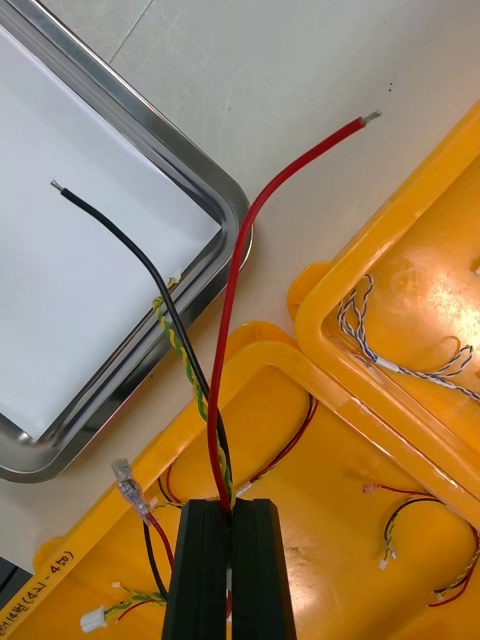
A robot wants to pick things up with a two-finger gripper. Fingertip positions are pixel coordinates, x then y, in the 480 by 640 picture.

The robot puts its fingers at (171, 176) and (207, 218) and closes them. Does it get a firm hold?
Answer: No

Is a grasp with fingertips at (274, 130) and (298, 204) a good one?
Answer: Yes

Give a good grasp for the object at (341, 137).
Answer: [[282, 130], [318, 193]]

